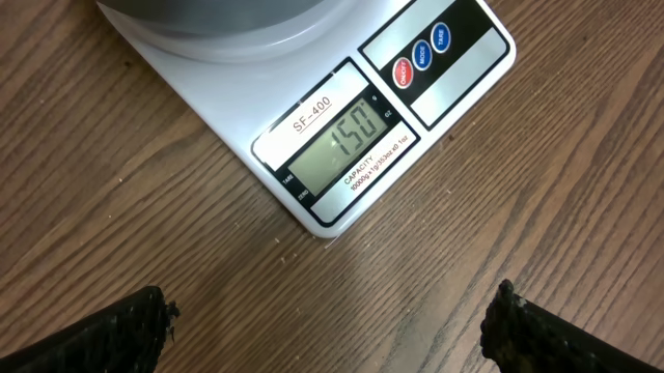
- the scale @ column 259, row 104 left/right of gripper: left
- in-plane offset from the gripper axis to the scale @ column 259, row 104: left: 1.4 in and up: 1.5 in
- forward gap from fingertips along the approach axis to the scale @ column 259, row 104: 3.6 in
